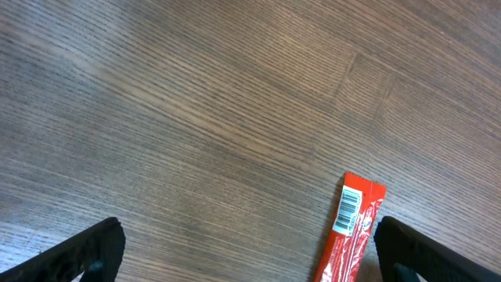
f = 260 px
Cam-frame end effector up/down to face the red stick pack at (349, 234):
Down.
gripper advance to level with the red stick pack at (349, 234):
6.2 centimeters.
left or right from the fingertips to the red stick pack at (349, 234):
Right.
